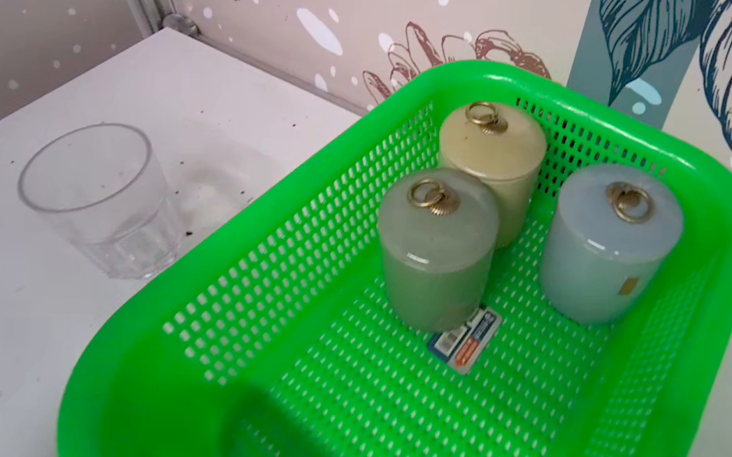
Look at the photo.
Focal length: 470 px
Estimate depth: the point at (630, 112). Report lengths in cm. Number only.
36.7
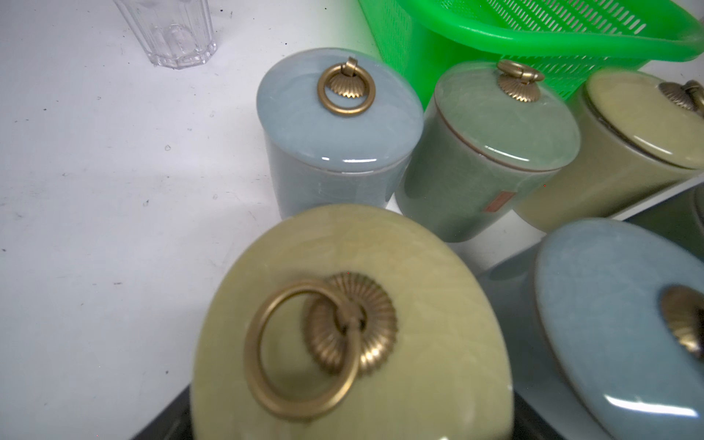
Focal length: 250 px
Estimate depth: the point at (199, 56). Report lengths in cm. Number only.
24.0
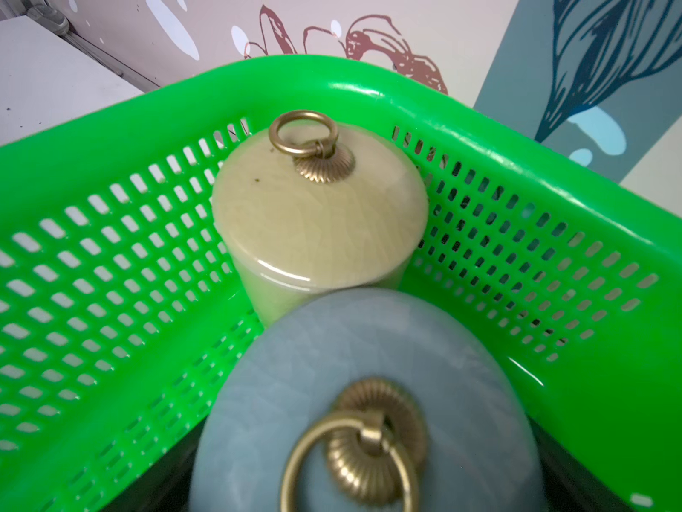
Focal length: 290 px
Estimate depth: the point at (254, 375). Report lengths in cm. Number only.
6.7
